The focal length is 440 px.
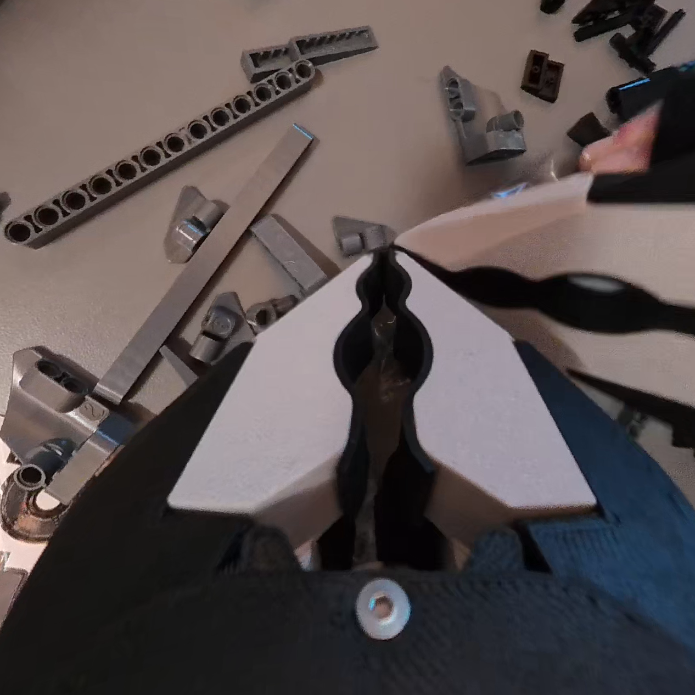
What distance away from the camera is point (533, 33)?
165 millimetres

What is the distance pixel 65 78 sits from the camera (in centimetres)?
13.2

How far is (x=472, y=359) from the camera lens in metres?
0.089

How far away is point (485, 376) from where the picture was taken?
8.5cm

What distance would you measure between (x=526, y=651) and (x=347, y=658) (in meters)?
0.019

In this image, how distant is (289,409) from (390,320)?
8.4 cm

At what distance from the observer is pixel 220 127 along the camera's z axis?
13.5 cm

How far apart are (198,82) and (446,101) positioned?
0.292 feet

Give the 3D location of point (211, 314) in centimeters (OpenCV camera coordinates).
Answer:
(-4.0, -1.1, 13.9)

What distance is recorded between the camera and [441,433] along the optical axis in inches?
2.96

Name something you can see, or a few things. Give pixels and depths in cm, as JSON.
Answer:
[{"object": "flat strip", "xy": [212, 259], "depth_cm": 13.8}, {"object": "long holed beam", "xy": [166, 145], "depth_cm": 13.2}]

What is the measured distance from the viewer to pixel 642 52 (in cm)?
17.2

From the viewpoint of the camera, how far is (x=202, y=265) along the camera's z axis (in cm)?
13.7

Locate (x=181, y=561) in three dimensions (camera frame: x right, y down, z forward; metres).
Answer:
(-0.021, 0.027, 0.063)
